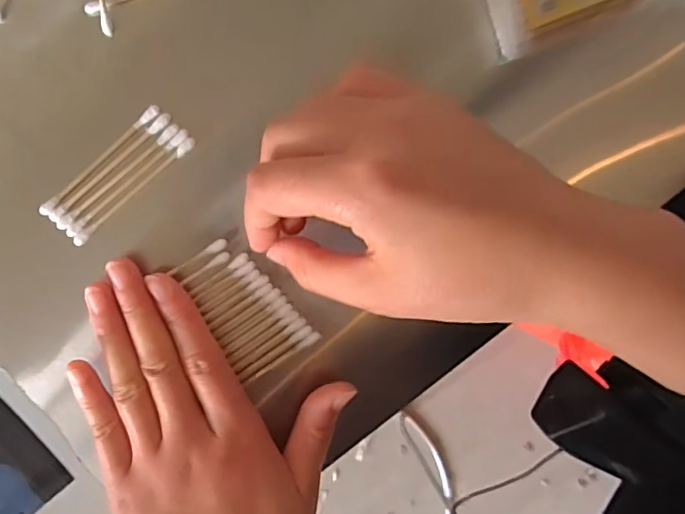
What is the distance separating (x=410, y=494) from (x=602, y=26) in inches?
27.07

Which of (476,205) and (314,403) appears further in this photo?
(314,403)

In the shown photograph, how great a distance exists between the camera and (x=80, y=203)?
0.234 meters

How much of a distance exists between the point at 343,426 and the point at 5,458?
0.541 ft

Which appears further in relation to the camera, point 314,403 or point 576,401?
point 314,403

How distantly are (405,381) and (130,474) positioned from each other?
0.139 meters

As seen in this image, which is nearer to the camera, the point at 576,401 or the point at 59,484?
the point at 576,401

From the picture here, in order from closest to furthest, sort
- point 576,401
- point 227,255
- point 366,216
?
point 366,216
point 576,401
point 227,255

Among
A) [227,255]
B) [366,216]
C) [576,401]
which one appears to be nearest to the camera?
[366,216]

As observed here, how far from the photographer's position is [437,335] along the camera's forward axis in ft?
0.942

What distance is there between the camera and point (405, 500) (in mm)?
799

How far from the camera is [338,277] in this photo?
0.210 metres

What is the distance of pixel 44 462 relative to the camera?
247mm

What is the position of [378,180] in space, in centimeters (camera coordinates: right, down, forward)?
(1.1, -2.4, 17.4)

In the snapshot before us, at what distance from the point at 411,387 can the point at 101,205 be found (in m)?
0.175

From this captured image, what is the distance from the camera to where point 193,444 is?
0.235 metres

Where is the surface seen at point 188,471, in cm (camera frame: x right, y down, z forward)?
(-6.8, 9.3, 23.4)

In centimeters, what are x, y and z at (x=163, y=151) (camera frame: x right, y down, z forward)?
(-8.1, -4.8, 23.8)

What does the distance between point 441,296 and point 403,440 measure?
0.636m

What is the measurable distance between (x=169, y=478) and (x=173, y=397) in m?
0.035

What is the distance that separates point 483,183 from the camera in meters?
0.182

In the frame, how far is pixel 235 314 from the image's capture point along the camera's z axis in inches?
9.93

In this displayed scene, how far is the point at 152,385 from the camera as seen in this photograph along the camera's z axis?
23.4 cm
